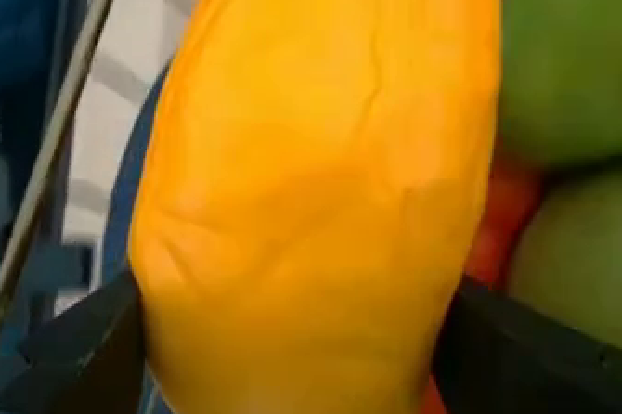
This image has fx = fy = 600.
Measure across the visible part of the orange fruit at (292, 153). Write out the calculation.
Physical size ≈ 5.0 cm
Edges: (155, 113), (482, 210)
Apparent size = √((482 − 155)² + (210 − 113)²) = 341 px
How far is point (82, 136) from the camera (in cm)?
29.1
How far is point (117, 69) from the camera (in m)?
0.292
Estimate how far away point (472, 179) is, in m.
0.083
